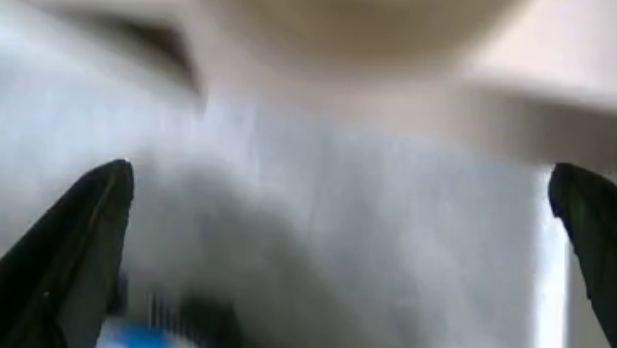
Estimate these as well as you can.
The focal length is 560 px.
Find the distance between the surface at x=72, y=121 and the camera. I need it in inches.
29.2 in
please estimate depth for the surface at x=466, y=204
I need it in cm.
66.6 cm
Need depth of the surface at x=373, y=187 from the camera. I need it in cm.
68.3 cm
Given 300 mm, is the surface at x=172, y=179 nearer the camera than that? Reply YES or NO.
NO
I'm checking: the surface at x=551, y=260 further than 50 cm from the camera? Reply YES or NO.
YES
